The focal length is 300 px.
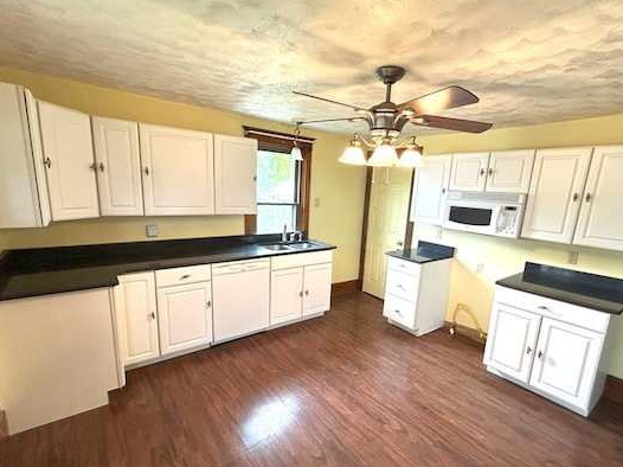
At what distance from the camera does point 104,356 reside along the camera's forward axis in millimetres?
2127

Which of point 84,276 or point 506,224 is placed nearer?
point 84,276

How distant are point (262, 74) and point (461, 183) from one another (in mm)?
2234

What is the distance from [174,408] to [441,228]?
321 centimetres

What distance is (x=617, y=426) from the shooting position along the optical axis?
199cm

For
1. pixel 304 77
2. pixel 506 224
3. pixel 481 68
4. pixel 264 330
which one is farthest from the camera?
pixel 264 330

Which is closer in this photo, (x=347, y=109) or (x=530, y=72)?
(x=530, y=72)

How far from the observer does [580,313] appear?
6.88ft

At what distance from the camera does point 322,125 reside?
11.4 ft

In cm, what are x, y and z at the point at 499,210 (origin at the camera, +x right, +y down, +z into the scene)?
(177, -21, 275)

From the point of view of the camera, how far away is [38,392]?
6.33 ft

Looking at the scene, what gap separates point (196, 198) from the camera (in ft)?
9.66

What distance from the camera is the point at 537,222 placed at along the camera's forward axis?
8.47 feet

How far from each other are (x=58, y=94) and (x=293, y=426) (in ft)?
9.89

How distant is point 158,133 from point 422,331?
10.9 feet

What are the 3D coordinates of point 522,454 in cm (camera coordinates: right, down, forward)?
(135, 141, 175)

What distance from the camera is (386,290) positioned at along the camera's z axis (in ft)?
11.6

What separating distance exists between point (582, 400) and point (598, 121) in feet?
7.30

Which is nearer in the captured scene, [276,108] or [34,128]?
[34,128]

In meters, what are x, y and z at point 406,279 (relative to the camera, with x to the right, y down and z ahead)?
(1.09, 0.53, 3.31)

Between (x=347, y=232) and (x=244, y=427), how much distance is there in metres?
3.03

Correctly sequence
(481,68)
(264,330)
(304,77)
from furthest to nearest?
(264,330)
(304,77)
(481,68)

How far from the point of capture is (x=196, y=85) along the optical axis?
7.80 feet
